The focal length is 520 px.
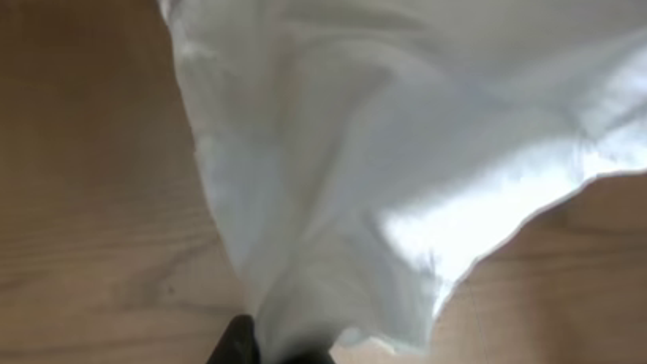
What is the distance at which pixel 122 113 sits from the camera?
31.8 cm

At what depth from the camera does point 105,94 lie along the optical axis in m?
0.312

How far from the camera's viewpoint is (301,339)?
0.081 metres

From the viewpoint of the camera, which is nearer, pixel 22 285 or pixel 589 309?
pixel 22 285

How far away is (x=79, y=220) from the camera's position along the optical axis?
342mm

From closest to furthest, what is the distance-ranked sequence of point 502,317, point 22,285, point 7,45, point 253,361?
point 253,361
point 7,45
point 22,285
point 502,317

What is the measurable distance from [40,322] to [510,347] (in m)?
0.362

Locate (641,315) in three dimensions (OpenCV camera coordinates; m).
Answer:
(0.243, 0.102, 0.424)

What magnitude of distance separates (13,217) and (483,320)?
0.352 meters

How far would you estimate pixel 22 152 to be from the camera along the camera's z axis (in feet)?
1.047

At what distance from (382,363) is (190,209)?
0.196 m

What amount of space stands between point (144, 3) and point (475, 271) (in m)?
0.294

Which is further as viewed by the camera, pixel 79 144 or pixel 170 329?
pixel 170 329

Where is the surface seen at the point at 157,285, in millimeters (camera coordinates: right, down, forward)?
(-122, 76, 369)

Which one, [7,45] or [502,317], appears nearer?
[7,45]

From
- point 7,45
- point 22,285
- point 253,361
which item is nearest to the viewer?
point 253,361

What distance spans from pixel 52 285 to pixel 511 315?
34.4 centimetres

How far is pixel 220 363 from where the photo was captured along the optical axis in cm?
7.2

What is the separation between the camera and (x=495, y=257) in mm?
390

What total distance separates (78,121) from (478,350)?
0.343 metres

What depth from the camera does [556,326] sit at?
1.379 feet

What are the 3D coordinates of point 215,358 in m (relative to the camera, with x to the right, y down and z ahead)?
(-0.016, 0.025, 0.074)

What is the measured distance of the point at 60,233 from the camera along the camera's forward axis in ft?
1.129
